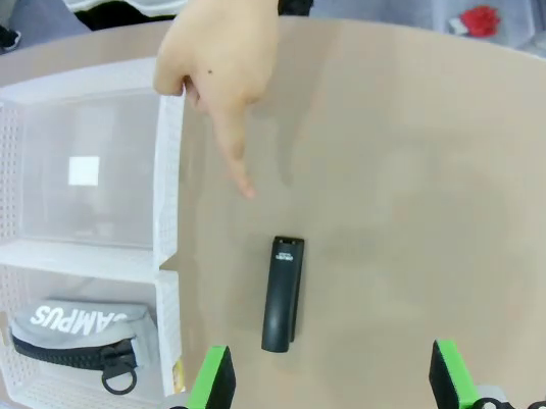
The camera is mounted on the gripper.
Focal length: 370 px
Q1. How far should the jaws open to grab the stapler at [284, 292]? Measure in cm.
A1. Probably around 3.1 cm.

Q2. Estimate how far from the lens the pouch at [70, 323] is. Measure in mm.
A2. The depth is 372 mm.

